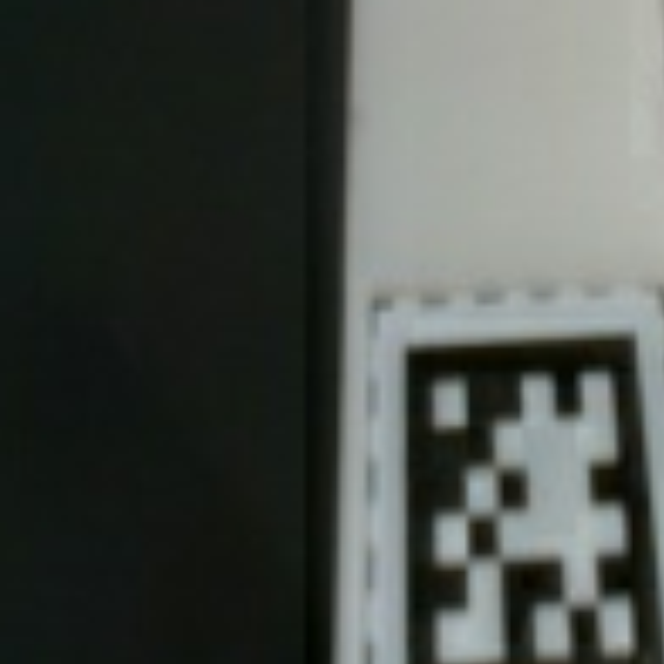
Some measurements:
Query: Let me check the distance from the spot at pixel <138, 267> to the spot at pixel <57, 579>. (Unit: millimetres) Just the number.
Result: 38
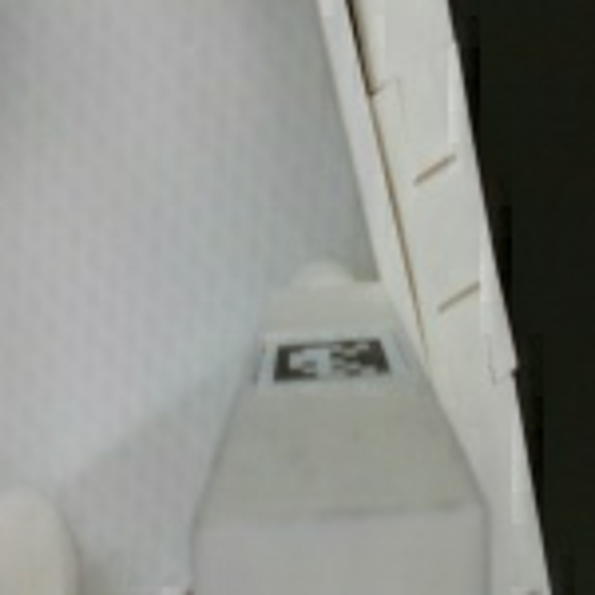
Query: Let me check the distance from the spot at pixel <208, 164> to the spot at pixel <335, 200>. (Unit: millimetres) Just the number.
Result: 39
